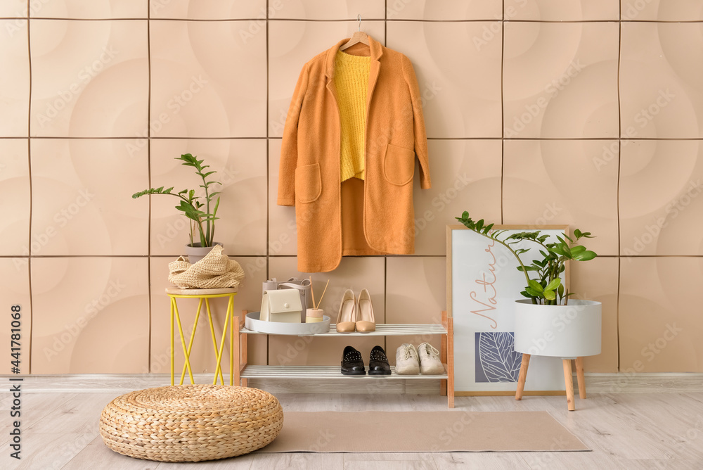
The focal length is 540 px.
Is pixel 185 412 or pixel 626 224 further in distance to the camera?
pixel 626 224

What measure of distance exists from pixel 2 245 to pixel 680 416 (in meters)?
3.21

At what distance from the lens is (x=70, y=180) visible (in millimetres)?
2635

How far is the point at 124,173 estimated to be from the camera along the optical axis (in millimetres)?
2639

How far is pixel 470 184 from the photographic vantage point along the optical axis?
267cm

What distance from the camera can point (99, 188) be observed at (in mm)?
2639

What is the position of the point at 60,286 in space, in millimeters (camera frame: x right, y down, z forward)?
(-1434, 254, 2635)

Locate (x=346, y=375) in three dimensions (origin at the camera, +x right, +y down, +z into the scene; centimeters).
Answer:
(-2, 63, 239)

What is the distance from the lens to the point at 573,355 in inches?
89.9

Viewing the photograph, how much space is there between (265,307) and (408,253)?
714 mm

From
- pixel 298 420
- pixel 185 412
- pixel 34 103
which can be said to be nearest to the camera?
pixel 185 412

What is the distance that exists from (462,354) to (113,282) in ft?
5.74

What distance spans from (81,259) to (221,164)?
0.83 metres

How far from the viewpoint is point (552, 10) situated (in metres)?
2.65

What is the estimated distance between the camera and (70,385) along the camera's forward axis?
8.59 feet

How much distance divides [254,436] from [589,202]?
1.94m

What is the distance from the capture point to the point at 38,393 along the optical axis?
2582 mm

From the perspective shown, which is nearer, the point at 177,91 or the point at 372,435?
the point at 372,435

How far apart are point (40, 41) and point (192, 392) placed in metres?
1.91

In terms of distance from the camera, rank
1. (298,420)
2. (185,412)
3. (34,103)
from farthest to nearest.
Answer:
1. (34,103)
2. (298,420)
3. (185,412)

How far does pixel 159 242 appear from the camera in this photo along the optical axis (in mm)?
2645

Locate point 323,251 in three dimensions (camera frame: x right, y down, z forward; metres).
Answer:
(-0.13, 0.08, 2.57)

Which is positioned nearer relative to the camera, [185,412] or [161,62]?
[185,412]
